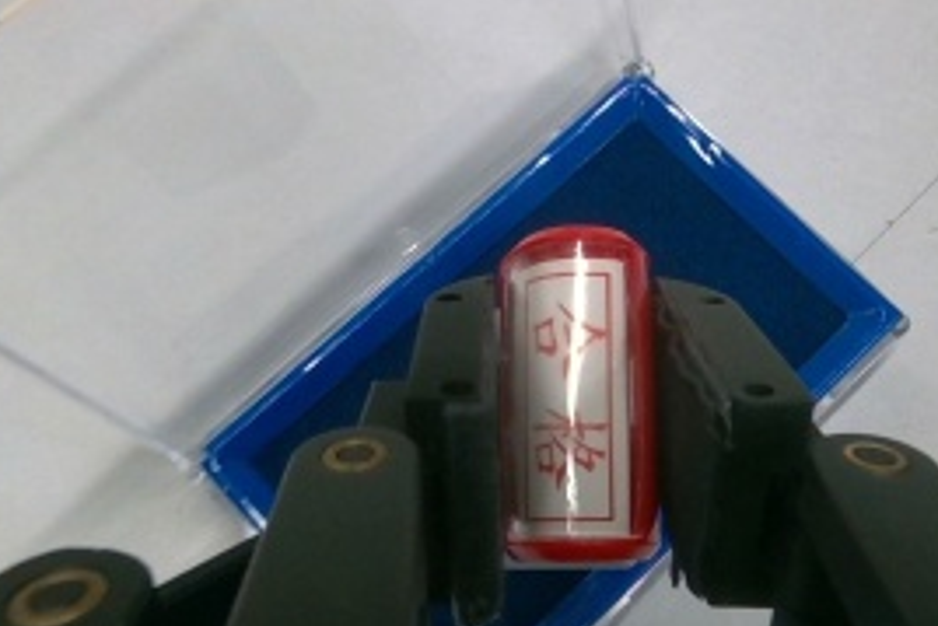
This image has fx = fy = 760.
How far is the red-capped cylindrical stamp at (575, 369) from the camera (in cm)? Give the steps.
Actual size ≈ 4.7 cm
Opposite edges: (571, 225), (581, 564)
Apparent size = √((581 − 571)² + (564 − 225)²) = 339 px
Depth = focal length × actual size ÷ apparent size = 760 × 4.7 ÷ 339 = 10.5 cm
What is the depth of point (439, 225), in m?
0.184
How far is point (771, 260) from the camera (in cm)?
16.8
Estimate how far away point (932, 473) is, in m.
0.077
